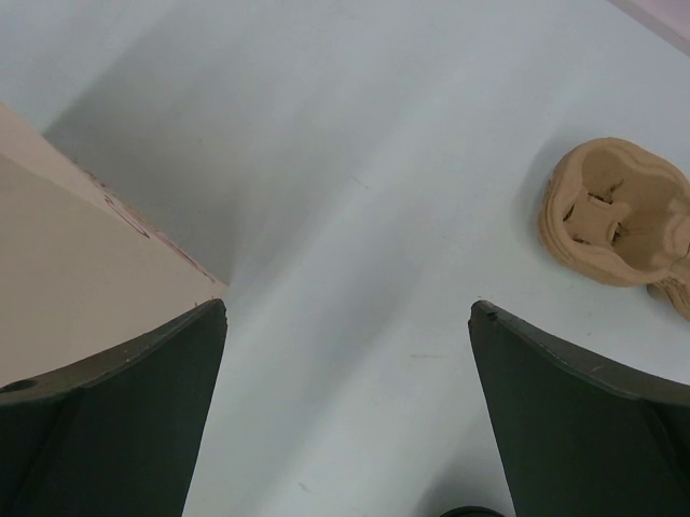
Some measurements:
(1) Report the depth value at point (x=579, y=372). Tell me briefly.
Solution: From where the picture was taken, point (x=579, y=372) is about 84 mm away.
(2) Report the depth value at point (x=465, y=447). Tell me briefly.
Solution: From where the picture was taken, point (x=465, y=447) is about 339 mm away.
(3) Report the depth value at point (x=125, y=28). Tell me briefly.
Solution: From where the picture was taken, point (x=125, y=28) is about 383 mm away.
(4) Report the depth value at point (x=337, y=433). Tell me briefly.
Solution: From where the picture was taken, point (x=337, y=433) is about 336 mm away.
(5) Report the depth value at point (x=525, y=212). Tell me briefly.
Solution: From where the picture was taken, point (x=525, y=212) is about 374 mm away.
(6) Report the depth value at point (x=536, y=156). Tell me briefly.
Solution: From where the picture was taken, point (x=536, y=156) is about 383 mm away.
